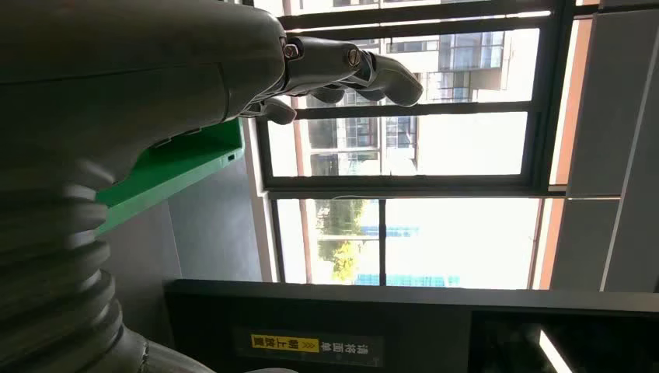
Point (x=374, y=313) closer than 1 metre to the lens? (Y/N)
Y
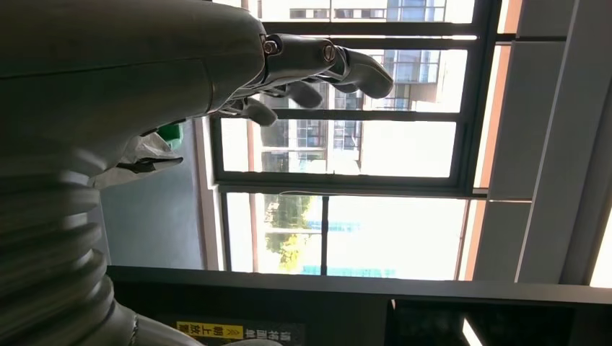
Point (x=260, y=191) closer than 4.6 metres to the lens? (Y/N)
Y
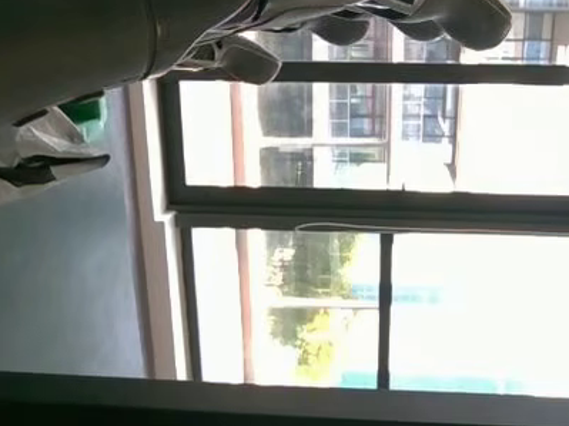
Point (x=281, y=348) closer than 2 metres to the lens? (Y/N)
N
